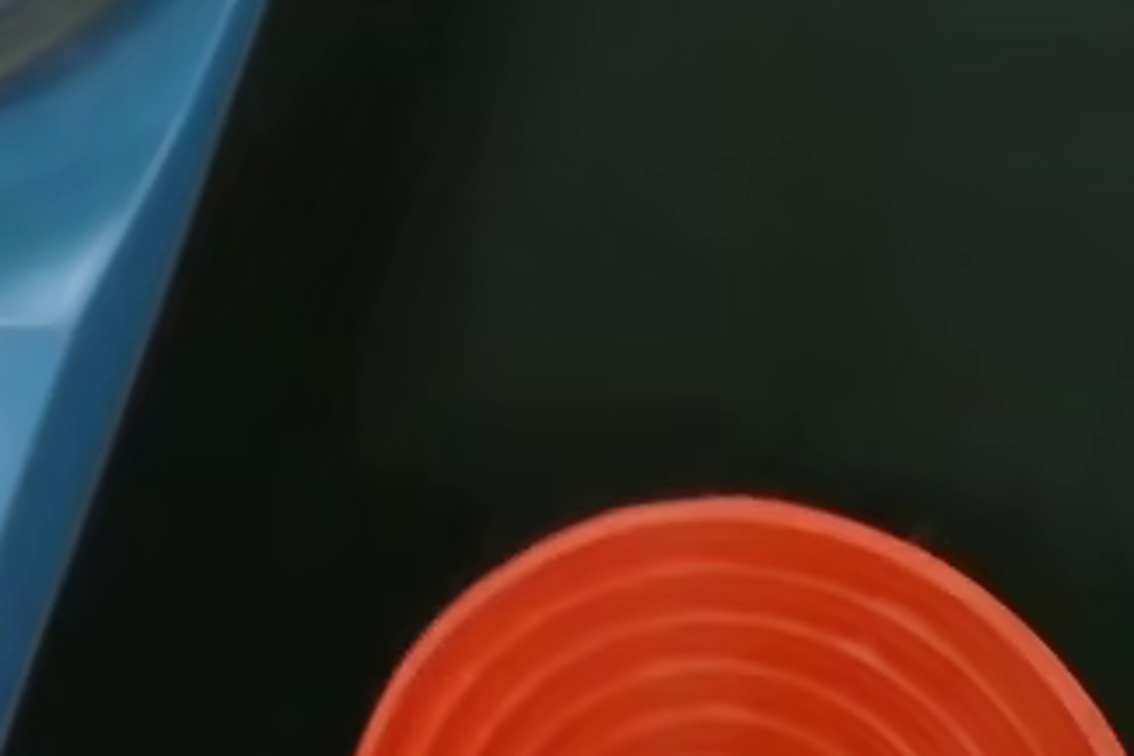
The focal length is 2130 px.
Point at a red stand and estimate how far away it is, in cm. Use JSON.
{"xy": [750, 705], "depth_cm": 28.1}
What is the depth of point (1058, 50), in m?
0.35
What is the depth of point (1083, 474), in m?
0.31
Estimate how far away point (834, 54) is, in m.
0.35
